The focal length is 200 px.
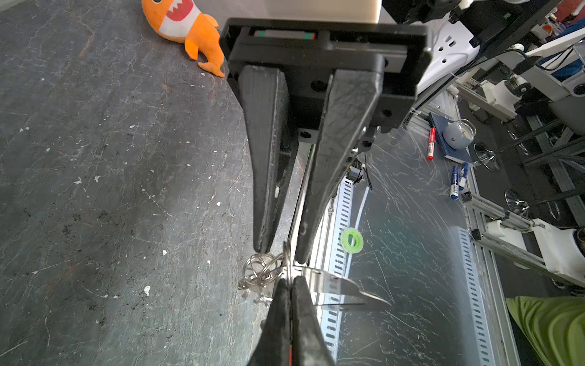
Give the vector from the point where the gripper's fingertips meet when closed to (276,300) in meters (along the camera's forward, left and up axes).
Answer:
(-0.015, 0.005, 0.005)

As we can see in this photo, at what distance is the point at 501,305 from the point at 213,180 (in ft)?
2.474

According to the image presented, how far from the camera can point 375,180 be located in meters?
0.555

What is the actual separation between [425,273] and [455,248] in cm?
13.8

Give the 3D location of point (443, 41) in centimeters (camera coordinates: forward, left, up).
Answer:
(30.4, -22.5, 18.4)

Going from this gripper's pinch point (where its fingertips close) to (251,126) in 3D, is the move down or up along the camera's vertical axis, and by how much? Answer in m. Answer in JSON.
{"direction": "up", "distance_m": 0.070}

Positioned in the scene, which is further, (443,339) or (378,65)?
(443,339)

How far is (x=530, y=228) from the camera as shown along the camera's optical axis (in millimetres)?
652

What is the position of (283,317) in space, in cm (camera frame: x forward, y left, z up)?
(7.1, 0.3, -4.6)

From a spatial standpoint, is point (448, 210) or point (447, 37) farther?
point (448, 210)

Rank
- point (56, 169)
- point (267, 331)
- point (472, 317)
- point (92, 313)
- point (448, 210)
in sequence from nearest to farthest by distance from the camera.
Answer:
point (267, 331) → point (92, 313) → point (56, 169) → point (472, 317) → point (448, 210)

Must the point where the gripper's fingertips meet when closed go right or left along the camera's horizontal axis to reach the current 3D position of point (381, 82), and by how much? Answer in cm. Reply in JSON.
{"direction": "right", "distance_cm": 3.6}

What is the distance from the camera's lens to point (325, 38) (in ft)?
0.281

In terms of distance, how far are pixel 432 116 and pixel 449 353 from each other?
2.209 feet

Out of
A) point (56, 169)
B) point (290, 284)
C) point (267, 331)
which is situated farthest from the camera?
point (56, 169)

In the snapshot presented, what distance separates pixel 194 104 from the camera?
0.474 metres

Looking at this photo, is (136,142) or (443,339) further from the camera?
(443,339)

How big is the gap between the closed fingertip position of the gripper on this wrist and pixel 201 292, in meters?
0.307

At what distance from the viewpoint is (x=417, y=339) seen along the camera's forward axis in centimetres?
40.9

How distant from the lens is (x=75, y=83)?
40.5 centimetres

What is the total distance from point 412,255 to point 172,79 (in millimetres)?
691

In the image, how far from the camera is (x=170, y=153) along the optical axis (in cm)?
40.8

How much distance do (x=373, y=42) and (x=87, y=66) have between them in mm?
598

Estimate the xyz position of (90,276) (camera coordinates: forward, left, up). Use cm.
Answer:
(29.7, 29.3, -14.0)

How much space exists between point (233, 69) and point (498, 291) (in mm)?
784

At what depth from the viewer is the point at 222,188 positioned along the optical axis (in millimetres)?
413

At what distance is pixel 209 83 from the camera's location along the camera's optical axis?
0.513 metres
